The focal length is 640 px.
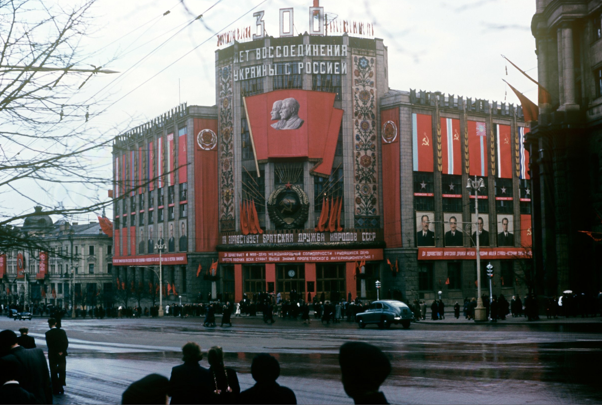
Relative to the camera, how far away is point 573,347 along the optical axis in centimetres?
2127

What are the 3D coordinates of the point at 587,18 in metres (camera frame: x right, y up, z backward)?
(19.22, 12.29, -42.76)

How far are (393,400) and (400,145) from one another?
189ft

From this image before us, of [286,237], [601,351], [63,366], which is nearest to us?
[63,366]

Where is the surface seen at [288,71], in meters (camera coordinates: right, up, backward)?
(-1.36, 14.21, -69.28)

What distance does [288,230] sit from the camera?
223 ft

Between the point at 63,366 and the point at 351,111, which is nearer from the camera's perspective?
the point at 63,366

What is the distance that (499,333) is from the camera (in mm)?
29440

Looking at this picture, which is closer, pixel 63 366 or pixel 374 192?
pixel 63 366

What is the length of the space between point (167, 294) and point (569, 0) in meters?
54.4

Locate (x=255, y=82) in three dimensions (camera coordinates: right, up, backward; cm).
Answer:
(-506, 1325, -7054)

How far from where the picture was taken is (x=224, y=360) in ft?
62.7

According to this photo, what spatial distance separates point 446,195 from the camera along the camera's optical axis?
7057 cm

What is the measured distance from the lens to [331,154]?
68.6 meters

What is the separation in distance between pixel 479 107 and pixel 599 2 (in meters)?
33.0

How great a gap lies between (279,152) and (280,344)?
143 ft

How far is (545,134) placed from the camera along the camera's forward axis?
4488 cm

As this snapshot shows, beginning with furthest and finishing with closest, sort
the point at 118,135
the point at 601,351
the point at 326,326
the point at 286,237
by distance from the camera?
the point at 286,237
the point at 326,326
the point at 601,351
the point at 118,135

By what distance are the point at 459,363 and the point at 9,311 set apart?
74967 mm

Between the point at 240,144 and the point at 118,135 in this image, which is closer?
the point at 118,135

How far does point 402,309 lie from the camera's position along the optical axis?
36.9 m

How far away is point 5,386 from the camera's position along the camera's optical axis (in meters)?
6.46

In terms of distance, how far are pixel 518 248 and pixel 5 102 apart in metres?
72.3
